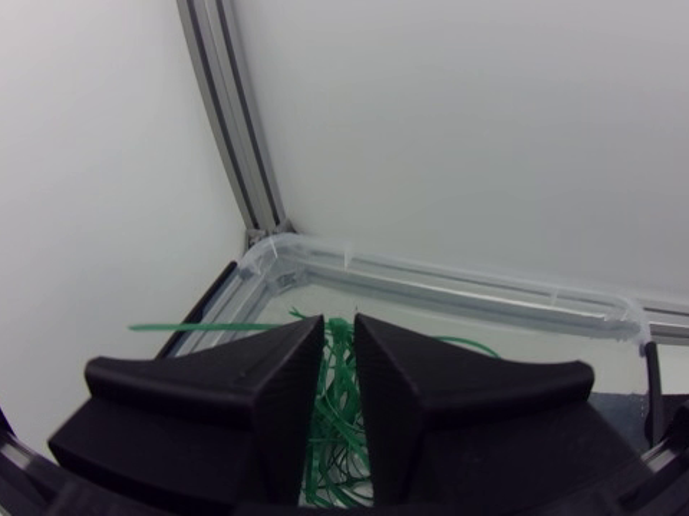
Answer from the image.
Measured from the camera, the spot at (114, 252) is 23.8 centimeters away.
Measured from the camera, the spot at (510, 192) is 29.3 centimeters away.
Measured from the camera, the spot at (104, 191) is 21.5 centimeters away.
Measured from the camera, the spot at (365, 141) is 32.0 centimeters away.
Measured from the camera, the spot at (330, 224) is 42.4 centimeters away.
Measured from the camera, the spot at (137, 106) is 22.2 centimeters away.
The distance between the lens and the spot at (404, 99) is 27.2 centimeters.
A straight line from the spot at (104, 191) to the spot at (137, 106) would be 8.1 centimeters long.
